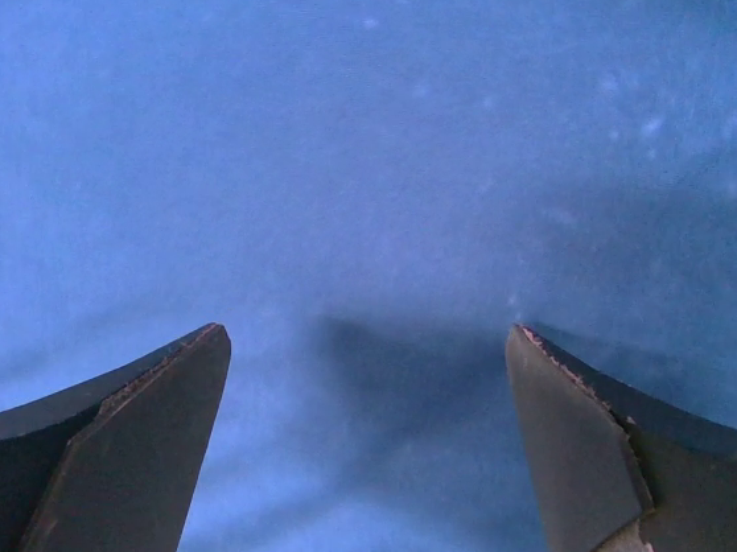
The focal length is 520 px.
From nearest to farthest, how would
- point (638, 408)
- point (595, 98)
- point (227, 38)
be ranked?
point (638, 408) → point (595, 98) → point (227, 38)

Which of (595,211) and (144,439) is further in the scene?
(595,211)

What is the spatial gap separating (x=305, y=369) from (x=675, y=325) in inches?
4.85

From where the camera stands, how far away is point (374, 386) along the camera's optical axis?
182mm

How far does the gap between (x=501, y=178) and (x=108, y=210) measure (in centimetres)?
16.6

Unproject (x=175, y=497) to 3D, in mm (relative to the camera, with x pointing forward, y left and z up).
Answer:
(115, 43, -49)

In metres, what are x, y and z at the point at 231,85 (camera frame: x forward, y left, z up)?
(0.184, 0.048, 0.067)

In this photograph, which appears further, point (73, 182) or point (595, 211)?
point (73, 182)

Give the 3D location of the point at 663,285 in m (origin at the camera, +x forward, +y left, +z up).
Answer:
(0.136, -0.080, -0.003)

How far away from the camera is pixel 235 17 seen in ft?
0.584

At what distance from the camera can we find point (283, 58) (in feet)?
0.568

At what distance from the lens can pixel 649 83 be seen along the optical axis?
5.06 inches

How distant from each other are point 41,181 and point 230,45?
12.1 centimetres

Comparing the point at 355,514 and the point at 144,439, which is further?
the point at 355,514

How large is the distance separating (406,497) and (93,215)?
0.575ft

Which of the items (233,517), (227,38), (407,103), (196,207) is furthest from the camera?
(233,517)

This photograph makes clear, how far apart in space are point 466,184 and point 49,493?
124mm

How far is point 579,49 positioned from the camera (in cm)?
13.4

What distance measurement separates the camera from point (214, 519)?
0.231m

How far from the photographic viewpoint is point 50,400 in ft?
0.299

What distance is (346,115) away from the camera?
16.7 centimetres

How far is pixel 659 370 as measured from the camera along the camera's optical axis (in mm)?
140

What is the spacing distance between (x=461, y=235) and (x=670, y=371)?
0.070m
